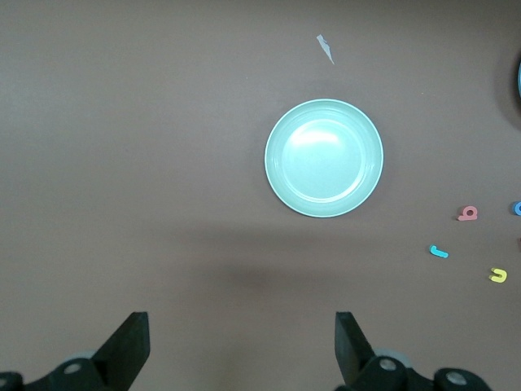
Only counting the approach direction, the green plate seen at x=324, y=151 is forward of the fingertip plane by 39.0 cm.
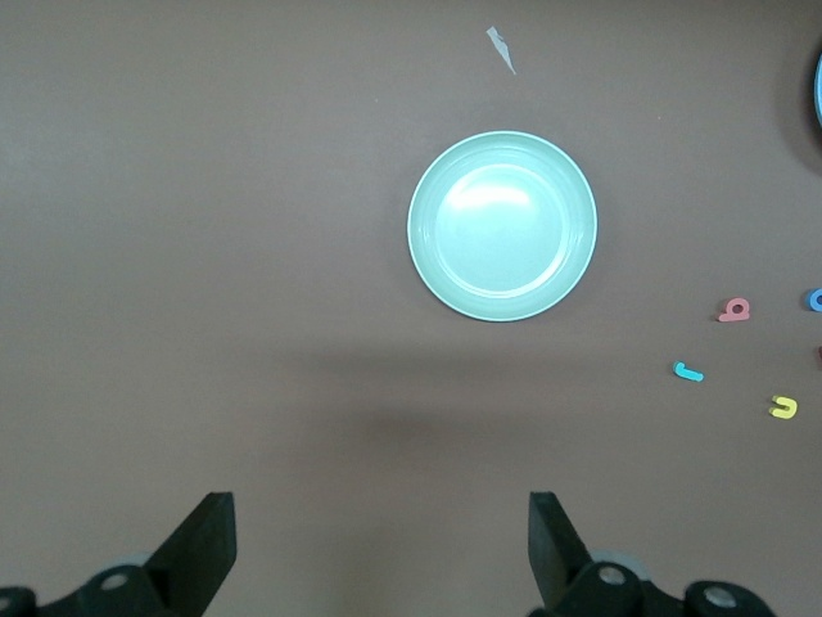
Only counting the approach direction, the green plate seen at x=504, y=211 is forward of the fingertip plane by 38.5 cm.
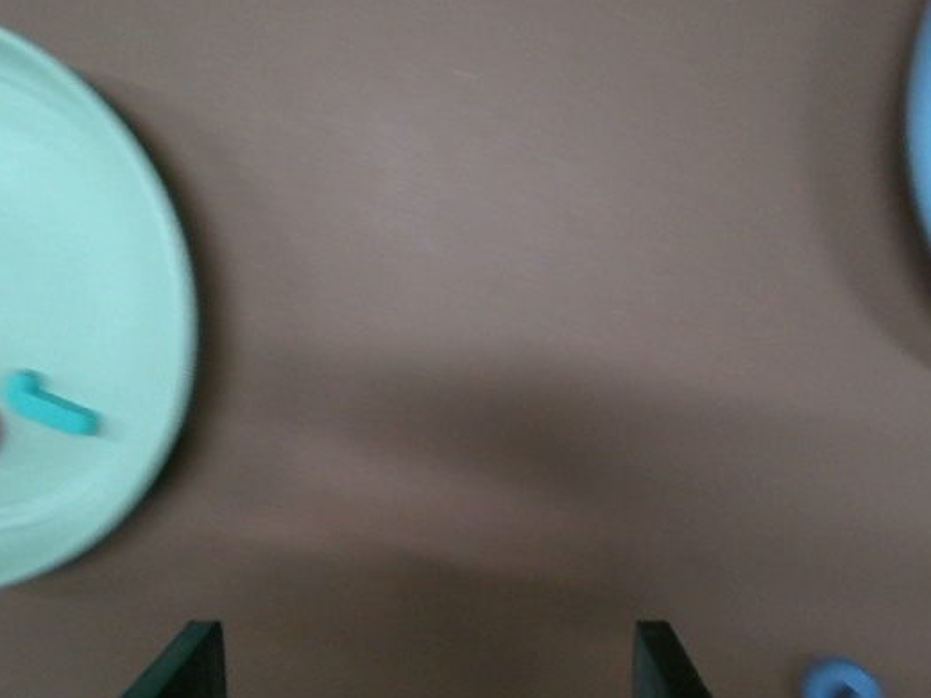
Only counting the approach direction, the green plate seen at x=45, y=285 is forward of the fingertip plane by 8.8 cm.
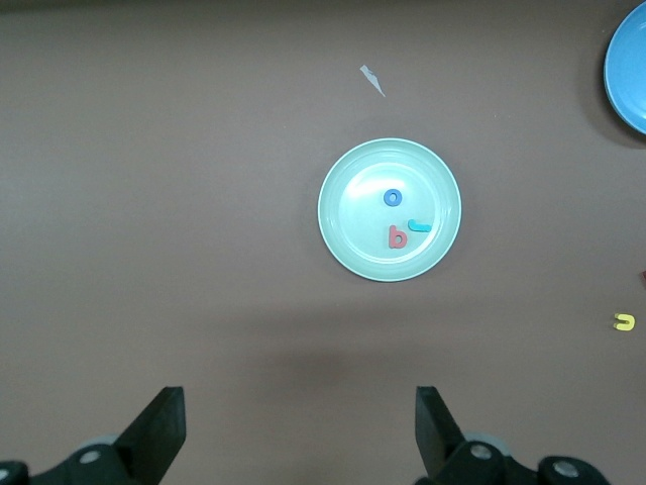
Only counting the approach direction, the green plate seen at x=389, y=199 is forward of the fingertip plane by 40.1 cm.
